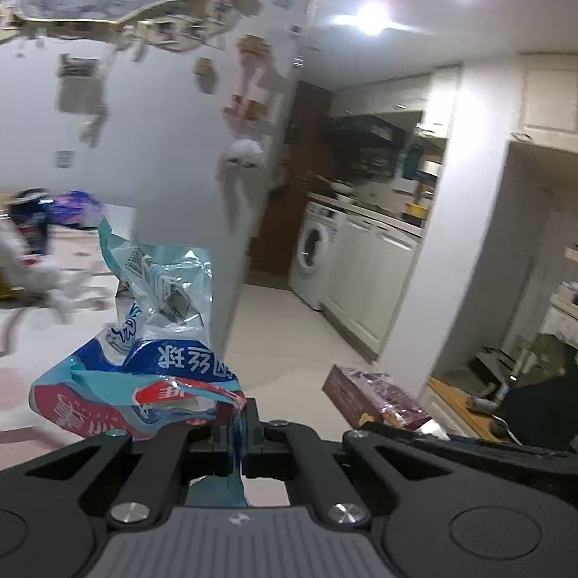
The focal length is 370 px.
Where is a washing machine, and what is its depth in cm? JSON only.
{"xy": [308, 278], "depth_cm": 306.2}
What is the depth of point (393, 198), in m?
2.792
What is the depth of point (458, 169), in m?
1.551
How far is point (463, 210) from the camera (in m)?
1.527
